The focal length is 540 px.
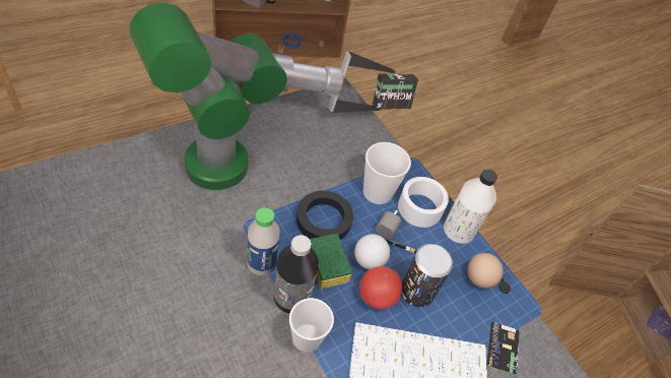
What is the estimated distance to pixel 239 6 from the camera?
2.597 m

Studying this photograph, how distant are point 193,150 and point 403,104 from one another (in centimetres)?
47.6

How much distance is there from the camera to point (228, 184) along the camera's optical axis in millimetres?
1096

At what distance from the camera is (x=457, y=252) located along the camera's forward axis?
108.8 centimetres

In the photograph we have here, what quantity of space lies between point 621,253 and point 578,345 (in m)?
0.393

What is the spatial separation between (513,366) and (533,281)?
1.334 meters

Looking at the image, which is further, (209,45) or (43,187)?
(43,187)

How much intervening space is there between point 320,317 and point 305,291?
5.7 centimetres

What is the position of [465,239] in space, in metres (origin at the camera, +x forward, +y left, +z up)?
(1.092, -0.264, -0.102)

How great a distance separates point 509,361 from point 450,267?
0.210 meters

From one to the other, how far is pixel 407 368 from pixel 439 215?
1.047ft

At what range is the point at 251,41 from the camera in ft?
3.508

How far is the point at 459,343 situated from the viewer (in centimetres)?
95.7

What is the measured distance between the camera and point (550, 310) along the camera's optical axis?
211.9 centimetres

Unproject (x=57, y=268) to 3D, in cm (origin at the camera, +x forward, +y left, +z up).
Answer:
(95.7, 47.4, -13.5)

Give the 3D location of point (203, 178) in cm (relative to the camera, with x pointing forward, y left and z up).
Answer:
(107.6, 25.8, 2.1)

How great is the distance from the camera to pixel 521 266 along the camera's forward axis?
2228 millimetres

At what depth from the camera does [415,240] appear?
43.03 inches

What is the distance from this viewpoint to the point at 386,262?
1.012 meters
